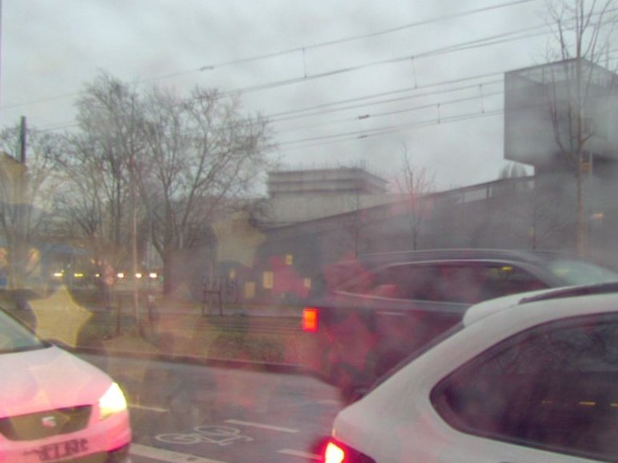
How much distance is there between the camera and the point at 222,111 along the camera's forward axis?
265 ft

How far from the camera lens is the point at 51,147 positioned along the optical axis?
7397 cm

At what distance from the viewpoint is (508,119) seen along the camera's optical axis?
4500cm

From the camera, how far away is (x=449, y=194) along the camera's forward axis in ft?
156

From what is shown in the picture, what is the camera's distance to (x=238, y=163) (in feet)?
258

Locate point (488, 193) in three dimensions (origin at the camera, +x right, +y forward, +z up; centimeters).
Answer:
(1043, 4571, 214)

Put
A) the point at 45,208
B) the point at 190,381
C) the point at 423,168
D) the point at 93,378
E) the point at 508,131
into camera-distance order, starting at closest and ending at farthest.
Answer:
1. the point at 93,378
2. the point at 190,381
3. the point at 423,168
4. the point at 508,131
5. the point at 45,208

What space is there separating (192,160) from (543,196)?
38.3 metres

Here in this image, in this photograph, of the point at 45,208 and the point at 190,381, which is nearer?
the point at 190,381

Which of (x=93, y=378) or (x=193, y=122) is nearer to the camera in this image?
(x=93, y=378)

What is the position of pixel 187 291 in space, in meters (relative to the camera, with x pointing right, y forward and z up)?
(-9.94, 65.95, -4.81)

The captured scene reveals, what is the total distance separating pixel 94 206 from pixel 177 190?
748 centimetres

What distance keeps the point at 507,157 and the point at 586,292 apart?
4431cm

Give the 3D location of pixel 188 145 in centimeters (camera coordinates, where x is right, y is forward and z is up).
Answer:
(-1091, 7348, 759)

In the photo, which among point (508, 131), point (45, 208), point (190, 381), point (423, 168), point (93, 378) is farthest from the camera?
point (45, 208)

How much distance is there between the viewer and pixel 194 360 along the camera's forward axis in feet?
44.4

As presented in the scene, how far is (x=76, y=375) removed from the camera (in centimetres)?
547

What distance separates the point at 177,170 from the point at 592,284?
73.3 meters

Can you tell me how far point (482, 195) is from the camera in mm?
45906

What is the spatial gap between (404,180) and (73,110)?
59.0m

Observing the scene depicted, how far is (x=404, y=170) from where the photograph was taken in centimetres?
2568

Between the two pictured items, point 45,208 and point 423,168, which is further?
point 45,208

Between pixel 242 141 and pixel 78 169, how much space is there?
1783cm
